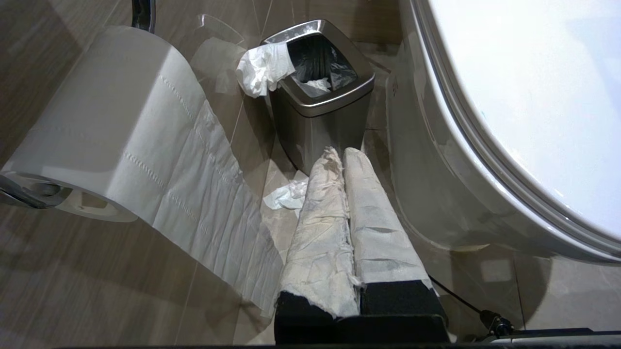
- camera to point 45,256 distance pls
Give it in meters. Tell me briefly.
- The camera depth at point 45,256 is 0.216 meters.
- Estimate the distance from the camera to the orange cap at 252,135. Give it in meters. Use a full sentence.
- I'd need a view that shows the orange cap, and this one doesn't.
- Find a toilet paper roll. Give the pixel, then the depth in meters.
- 96,126, 0.156 meters
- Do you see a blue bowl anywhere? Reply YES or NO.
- NO
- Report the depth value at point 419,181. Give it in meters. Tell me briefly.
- The camera depth at point 419,181 is 0.671 meters.
